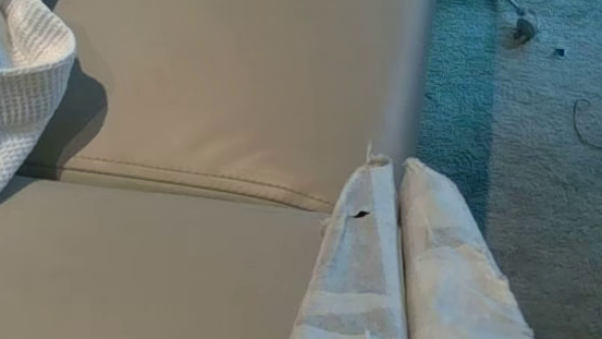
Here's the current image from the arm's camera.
Work out how much farther pixel x=570, y=19 lies from the camera than pixel x=82, y=51 does.

0.659 metres.

Going by depth from the camera, is pixel x=3, y=237 the nearer one relative to pixel x=347, y=55?

Yep.

What depth does the camera see pixel x=52, y=101 at?

0.393 metres.

